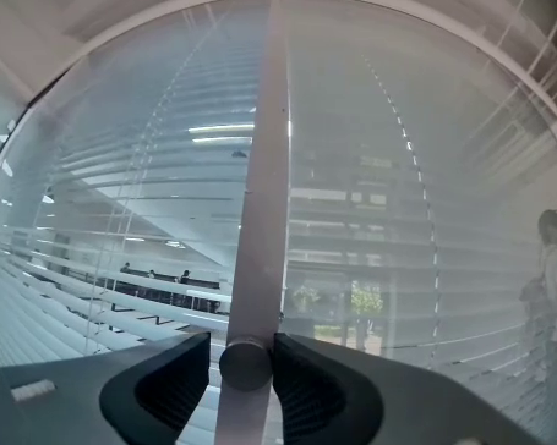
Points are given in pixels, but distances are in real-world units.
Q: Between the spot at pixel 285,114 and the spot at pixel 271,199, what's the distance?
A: 8.4 cm
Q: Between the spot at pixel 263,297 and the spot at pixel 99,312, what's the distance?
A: 17.3 cm
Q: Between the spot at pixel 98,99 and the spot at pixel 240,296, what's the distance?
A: 51.1 cm
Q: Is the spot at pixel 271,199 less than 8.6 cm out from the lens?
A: nope
